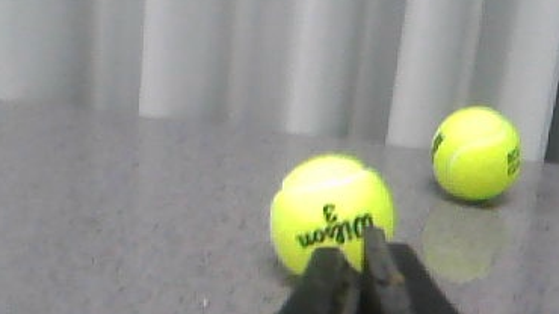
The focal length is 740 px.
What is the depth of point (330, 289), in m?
0.096
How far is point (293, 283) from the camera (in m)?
0.394
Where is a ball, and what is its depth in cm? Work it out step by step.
Location: (475, 147)
Opposite edges: (475, 107), (475, 200)
Size in the image = 200 - 107 = 93 px
Physical size: about 6.7 cm
Depth = focal length * physical size / size in the image = 740 * 6.7 / 93 = 53.3 cm
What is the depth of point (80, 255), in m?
0.397
